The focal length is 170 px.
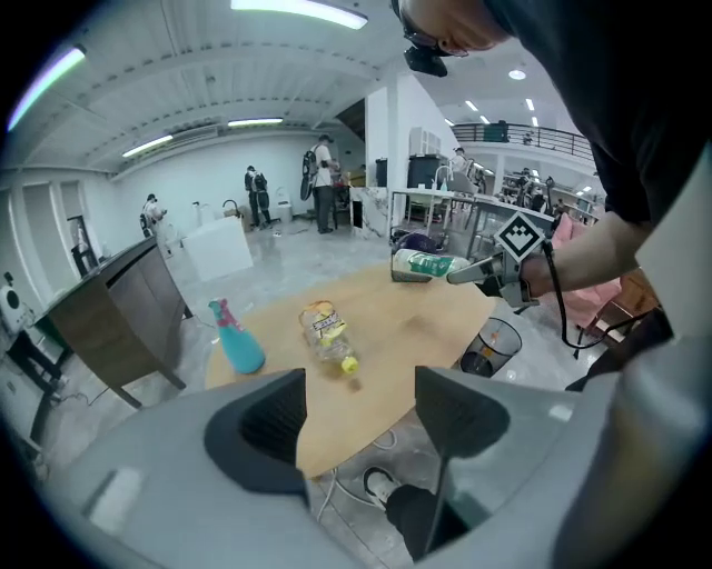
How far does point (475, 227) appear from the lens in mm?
1399

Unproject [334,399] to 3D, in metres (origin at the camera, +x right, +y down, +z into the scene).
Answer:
(-0.044, 0.218, 0.290)

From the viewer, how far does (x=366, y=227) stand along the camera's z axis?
2.557 m

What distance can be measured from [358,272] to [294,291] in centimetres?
90.1

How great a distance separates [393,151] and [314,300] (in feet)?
8.606

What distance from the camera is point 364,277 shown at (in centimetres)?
68.4

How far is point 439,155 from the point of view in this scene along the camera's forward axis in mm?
1887

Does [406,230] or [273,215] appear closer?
[406,230]

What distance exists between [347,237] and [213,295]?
6.964 feet

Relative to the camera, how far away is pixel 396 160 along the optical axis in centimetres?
207.4

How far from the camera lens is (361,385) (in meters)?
0.315

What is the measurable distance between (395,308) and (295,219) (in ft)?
16.879

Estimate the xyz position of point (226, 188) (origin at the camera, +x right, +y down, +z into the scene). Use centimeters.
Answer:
(-349.4, -266.3, 342.9)

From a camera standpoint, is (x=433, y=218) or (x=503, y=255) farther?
(x=433, y=218)

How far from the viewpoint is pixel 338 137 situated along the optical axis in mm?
4263

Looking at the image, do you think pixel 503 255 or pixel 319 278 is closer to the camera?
pixel 503 255

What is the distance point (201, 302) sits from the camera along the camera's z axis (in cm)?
128.0

